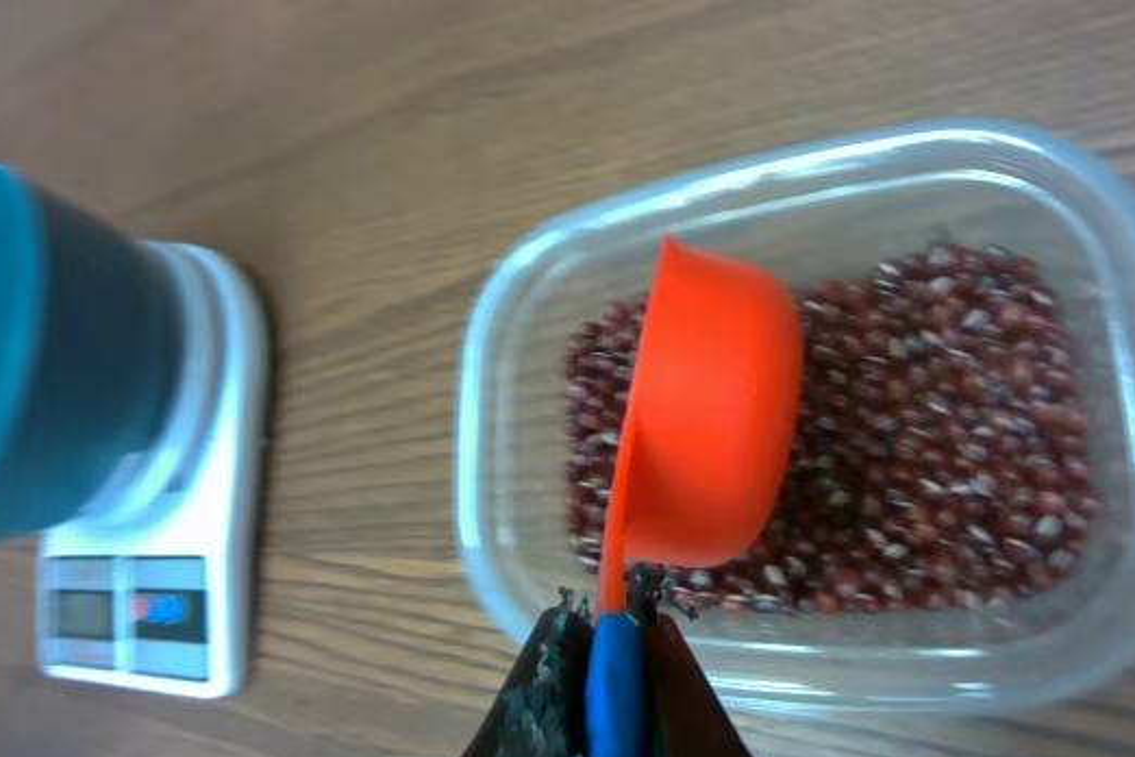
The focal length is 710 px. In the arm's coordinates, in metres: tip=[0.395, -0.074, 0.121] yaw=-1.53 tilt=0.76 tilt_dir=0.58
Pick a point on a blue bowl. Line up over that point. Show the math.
Blue bowl: pixel (57, 305)
Going straight down, the gripper lands at: (795, 594)
Gap right in the picture ≈ -0.261 m
Gap up in the picture ≈ 0.098 m
Picture right, in the arm's axes = (cos(yaw), sin(yaw)) = (cos(-1.53), sin(-1.53)) = (0.041, -0.999)
Picture up, in the arm's axes = (-sin(yaw), cos(yaw)) = (0.999, 0.041)
Move = gap right · picture right + gap up · picture up = -0.261 · (0.041, -0.999) + 0.098 · (0.999, 0.041) = (0.087, 0.265) m
New position = tip + move = (0.395, -0.074) + (0.087, 0.265) = (0.482, 0.191) m
Length of the move = √(0.087² + 0.265²) = 0.279 m
Lined up to begin with (within 0.02 m)? 0.279 ≥ 0.02, so no
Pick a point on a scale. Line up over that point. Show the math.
Scale: pixel (144, 566)
Going straight down, the gripper lands at: (795, 594)
Gap right in the picture ≈ -0.318 m
Gap up in the picture ≈ -0.003 m
Picture right, in the arm's axes = (cos(yaw), sin(yaw)) = (cos(-1.53), sin(-1.53)) = (0.041, -0.999)
Picture up, in the arm's axes = (-sin(yaw), cos(yaw)) = (0.999, 0.041)
Move = gap right · picture right + gap up · picture up = -0.318 · (0.041, -0.999) + (-0.003) · (0.999, 0.041) = (-0.016, 0.318) m
New position = tip + move = (0.395, -0.074) + (-0.016, 0.318) = (0.379, 0.244) m
Length of the move = √((-0.016)² + 0.318²) = 0.318 m
Lined up to begin with (within 0.02 m)? 0.318 ≥ 0.02, so no
